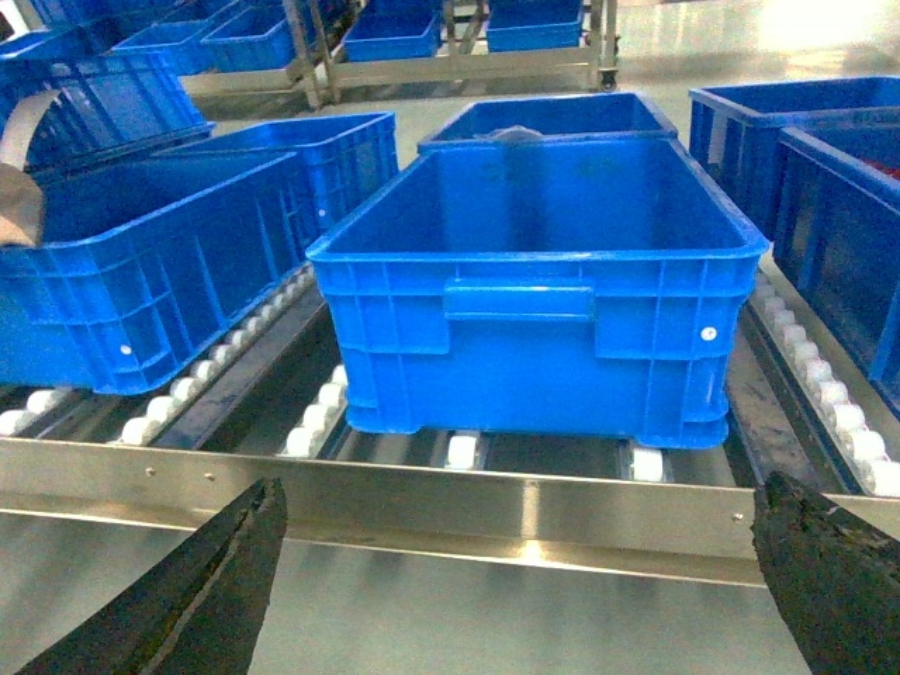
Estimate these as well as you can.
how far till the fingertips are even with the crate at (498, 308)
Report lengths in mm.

274

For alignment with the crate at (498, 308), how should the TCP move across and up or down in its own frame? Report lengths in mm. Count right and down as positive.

[11, 101]

